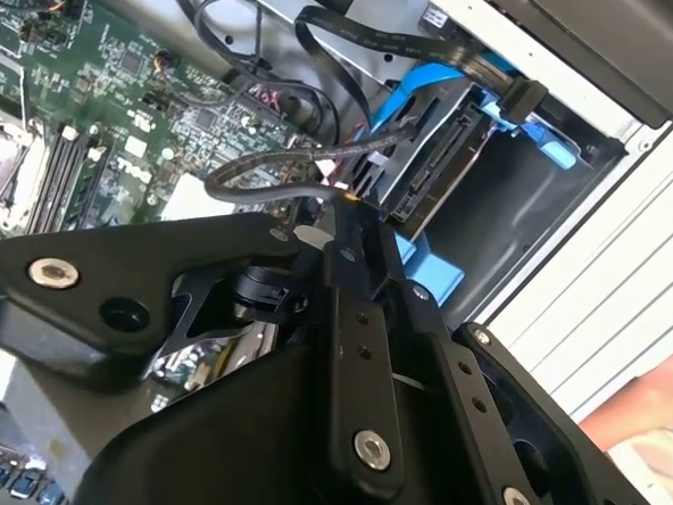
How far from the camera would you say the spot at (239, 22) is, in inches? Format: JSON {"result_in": 11.9}
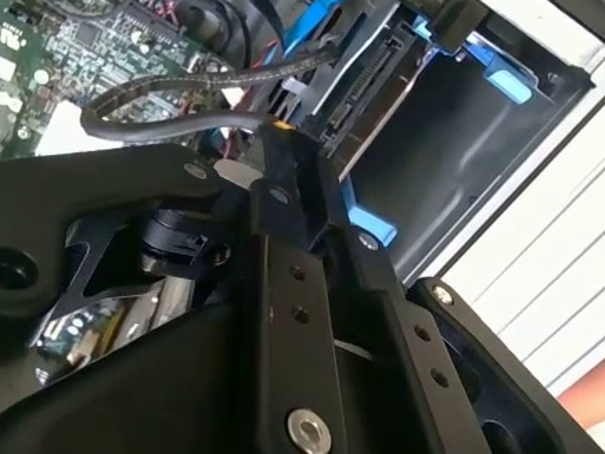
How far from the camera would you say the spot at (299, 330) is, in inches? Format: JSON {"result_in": 3.2}
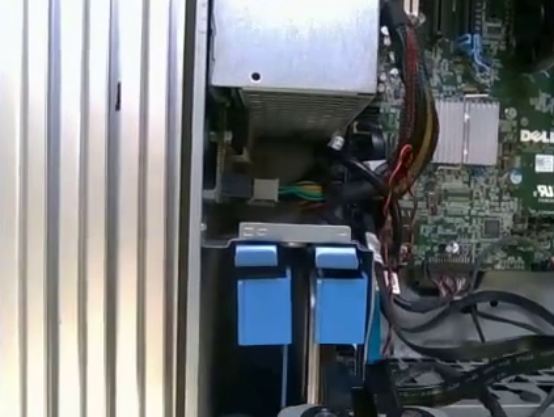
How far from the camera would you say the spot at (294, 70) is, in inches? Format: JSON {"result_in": 7.6}
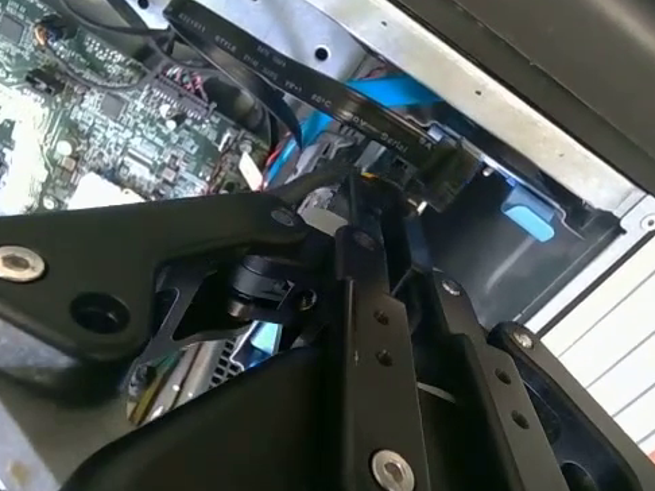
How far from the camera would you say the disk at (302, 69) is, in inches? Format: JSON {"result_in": 4.8}
